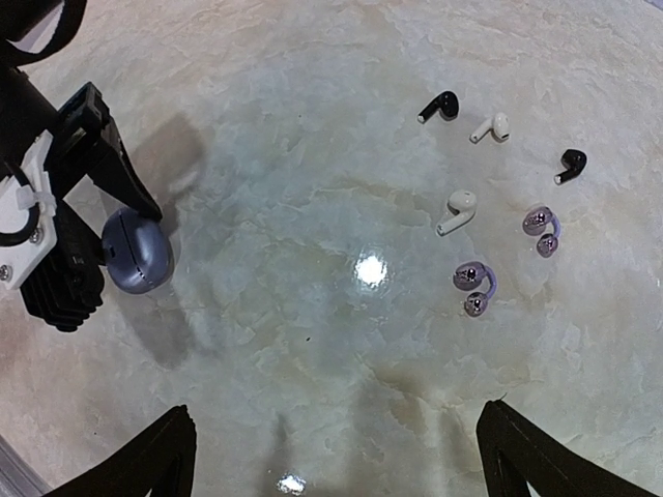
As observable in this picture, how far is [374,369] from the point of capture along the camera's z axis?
7.67 inches

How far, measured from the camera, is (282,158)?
0.237 metres

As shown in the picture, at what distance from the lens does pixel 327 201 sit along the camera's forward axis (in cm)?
22.4

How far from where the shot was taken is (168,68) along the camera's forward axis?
28.1 cm

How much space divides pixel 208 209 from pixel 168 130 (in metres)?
0.089

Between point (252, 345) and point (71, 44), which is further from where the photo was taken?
point (71, 44)

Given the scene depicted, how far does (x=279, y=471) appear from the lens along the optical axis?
18.5 cm

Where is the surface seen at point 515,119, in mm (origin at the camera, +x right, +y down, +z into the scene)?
(133, -93, 223)

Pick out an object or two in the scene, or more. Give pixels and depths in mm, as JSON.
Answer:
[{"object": "case", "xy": [135, 252], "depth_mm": 204}]

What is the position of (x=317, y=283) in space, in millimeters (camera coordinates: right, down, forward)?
(-9, 22, 212)

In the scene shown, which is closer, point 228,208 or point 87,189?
point 228,208

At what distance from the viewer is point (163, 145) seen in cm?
25.6

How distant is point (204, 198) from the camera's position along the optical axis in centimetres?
23.7

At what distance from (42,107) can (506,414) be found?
24.2 cm

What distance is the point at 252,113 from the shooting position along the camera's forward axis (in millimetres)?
251

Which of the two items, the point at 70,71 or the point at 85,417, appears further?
the point at 70,71

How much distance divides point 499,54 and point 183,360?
1.092 ft

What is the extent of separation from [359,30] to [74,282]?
27.7 centimetres
